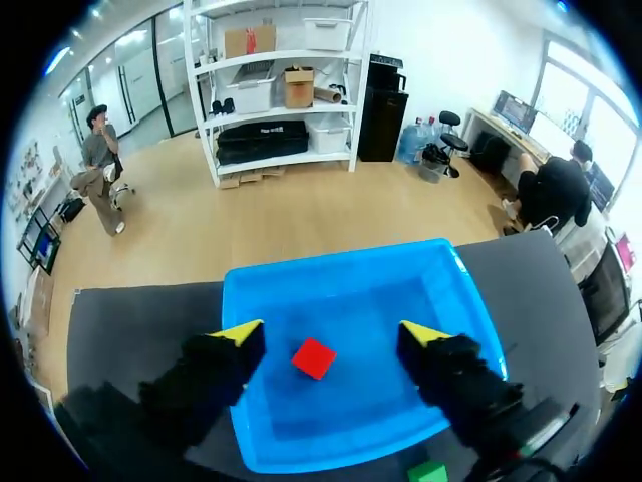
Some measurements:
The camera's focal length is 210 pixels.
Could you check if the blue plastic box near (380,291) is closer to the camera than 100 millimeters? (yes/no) No
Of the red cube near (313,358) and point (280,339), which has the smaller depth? red cube near (313,358)
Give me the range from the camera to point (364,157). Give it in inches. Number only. 67.8
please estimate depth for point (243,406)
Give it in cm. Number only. 10.5
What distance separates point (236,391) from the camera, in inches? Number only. 2.6
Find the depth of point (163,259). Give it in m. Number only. 1.028
